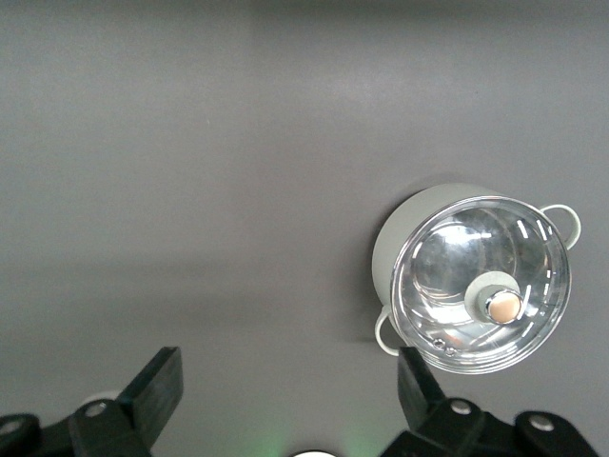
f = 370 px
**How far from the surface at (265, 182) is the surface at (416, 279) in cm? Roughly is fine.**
28 centimeters

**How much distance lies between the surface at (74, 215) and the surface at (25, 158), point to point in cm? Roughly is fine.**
11 centimeters

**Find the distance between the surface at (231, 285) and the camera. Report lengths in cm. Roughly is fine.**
60 centimeters

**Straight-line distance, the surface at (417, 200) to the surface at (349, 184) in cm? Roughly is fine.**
11 centimeters

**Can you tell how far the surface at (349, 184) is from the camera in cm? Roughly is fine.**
57 centimeters

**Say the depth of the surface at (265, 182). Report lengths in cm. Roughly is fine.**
57 centimeters

